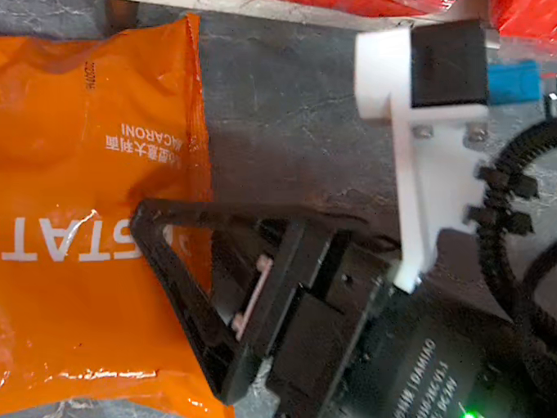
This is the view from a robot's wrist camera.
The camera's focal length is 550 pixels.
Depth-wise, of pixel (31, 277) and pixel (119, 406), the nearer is pixel (31, 277).
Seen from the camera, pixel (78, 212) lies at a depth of 20.9 centimeters.
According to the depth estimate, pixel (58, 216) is 20.5 centimeters from the camera.
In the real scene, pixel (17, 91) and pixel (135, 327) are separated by 10.4 centimeters, point to point.
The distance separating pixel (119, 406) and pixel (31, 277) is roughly 7.9 centimeters.
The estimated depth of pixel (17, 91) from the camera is 21.9 centimeters.
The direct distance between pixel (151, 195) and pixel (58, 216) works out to 4.2 centimeters.
